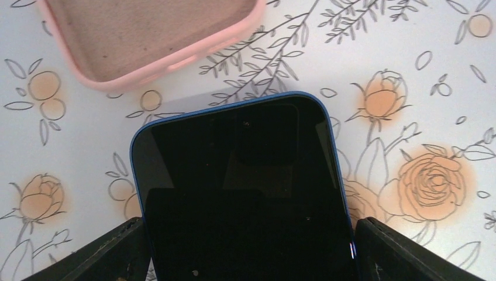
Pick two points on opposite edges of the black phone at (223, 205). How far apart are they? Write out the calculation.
Physical span ≈ 7.2 cm
Endpoints: (144, 222), (342, 182)
Span in the image = √((342 − 144)² + (222 − 182)²) = 202 px
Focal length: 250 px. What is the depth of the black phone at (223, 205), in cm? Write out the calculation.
Distance = focal length × physical span / span in the image = 250 × 7.2 / 202 = 8.9 cm
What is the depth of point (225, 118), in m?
0.09
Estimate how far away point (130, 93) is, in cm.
9.9
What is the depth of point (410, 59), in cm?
9.8
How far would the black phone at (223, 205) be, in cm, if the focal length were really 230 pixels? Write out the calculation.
Distance = focal length × physical span / span in the image = 230 × 7.2 / 202 = 8.2 cm
